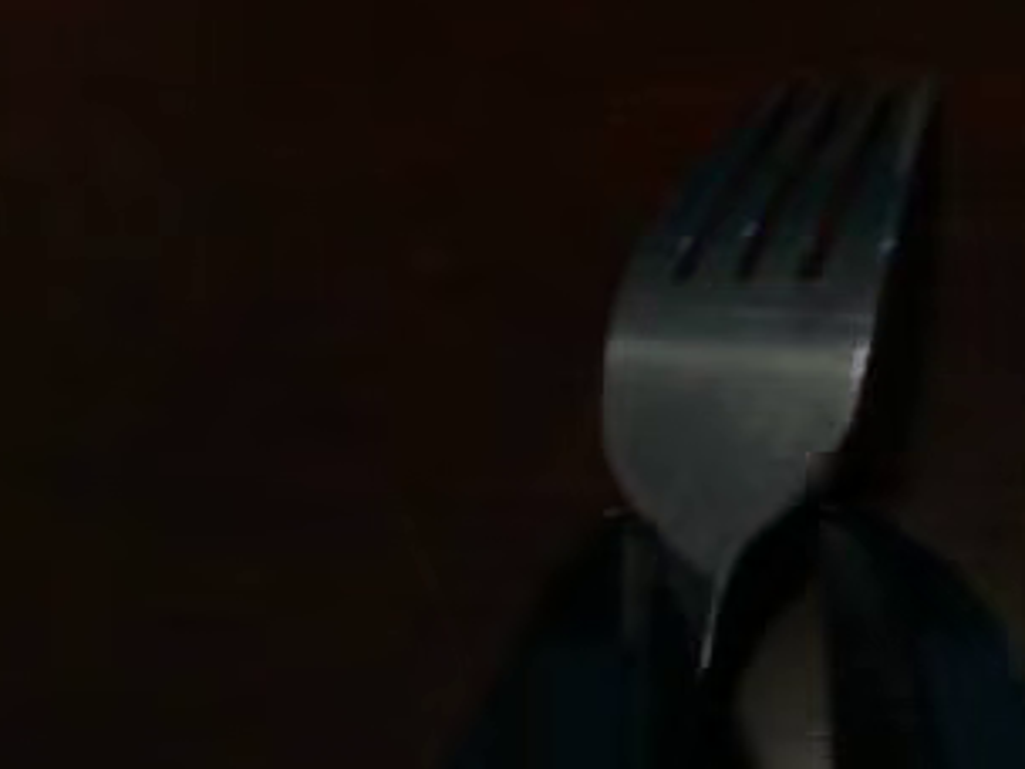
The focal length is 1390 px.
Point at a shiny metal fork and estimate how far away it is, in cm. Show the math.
Pixel: (750, 295)
Endpoints: (611, 321), (860, 385)
Size in the image = √((860 - 611)² + (385 - 321)²) = 257 px
Actual size ≈ 2.1 cm
Distance = focal length · actual size / size in the image = 1390 · 2.1 / 257 = 11.4 cm
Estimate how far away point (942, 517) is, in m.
0.103
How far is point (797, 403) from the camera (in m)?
0.107
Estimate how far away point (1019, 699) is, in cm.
7.8
